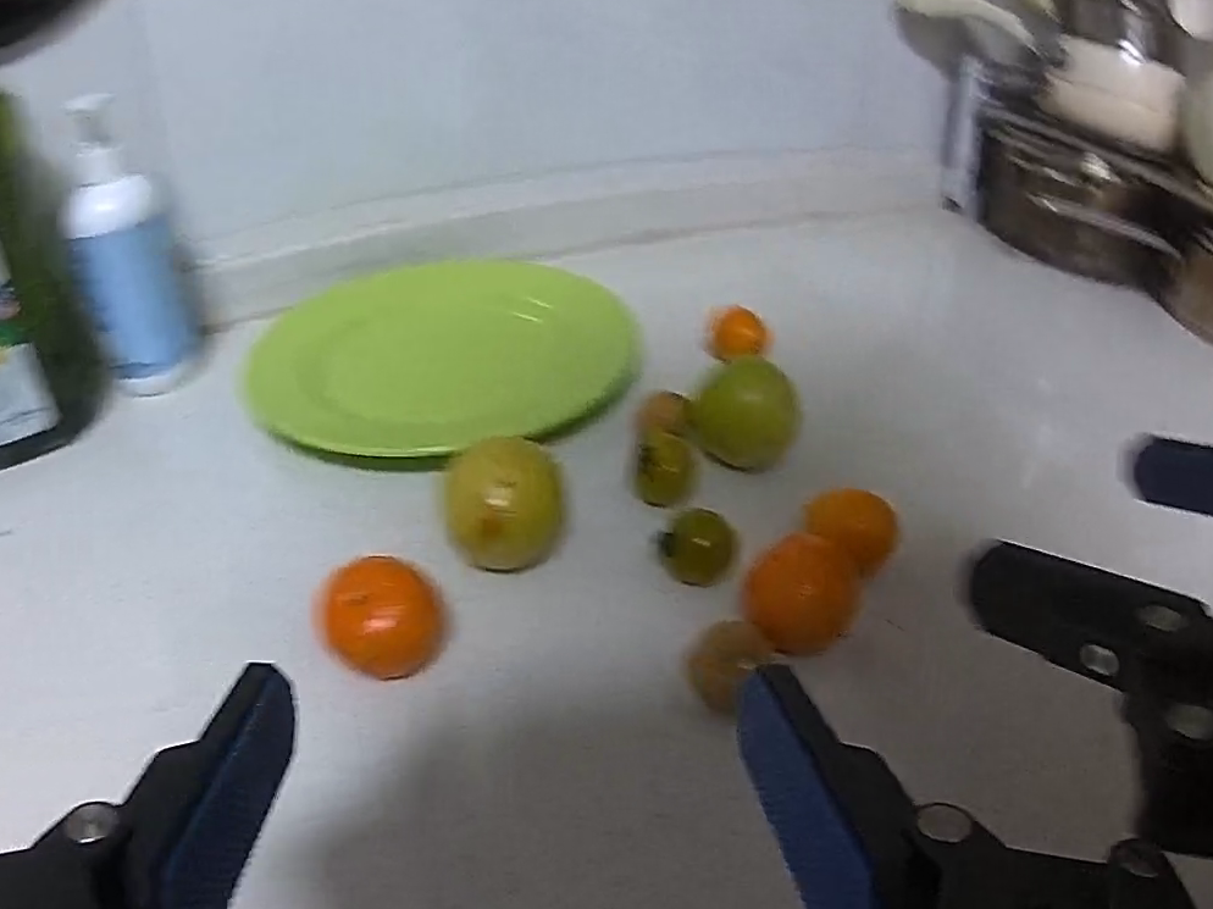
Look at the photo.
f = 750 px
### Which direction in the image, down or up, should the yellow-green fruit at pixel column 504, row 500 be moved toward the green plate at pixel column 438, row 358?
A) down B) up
B) up

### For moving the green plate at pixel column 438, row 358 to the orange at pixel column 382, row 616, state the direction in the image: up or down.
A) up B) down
B) down

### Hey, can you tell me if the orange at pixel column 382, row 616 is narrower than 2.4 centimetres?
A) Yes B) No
B) No

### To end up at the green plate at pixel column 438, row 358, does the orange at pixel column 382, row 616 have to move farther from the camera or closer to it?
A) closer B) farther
B) farther

